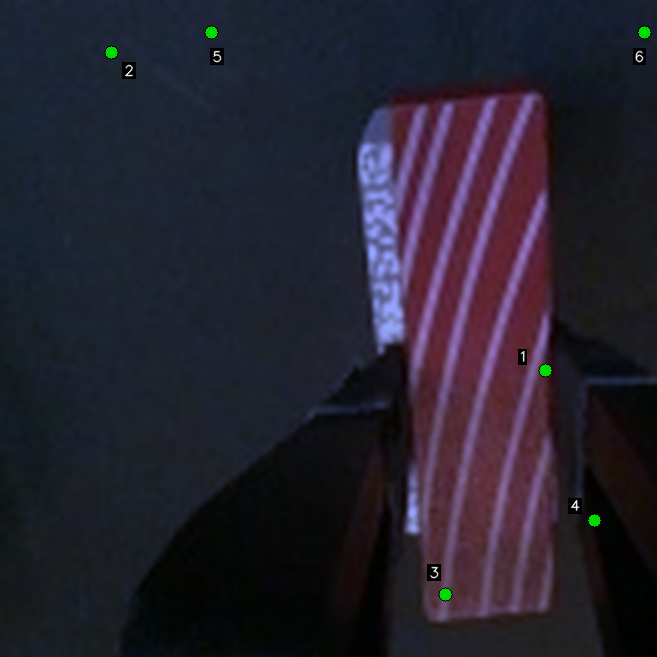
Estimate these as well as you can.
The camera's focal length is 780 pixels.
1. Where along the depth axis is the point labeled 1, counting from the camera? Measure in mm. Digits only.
128
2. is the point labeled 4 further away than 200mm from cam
nope
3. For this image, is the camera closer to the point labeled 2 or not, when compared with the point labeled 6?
nope
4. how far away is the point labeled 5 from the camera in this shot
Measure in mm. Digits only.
171
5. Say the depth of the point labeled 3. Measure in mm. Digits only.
139
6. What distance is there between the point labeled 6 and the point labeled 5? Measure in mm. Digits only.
91
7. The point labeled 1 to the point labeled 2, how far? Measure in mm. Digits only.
110
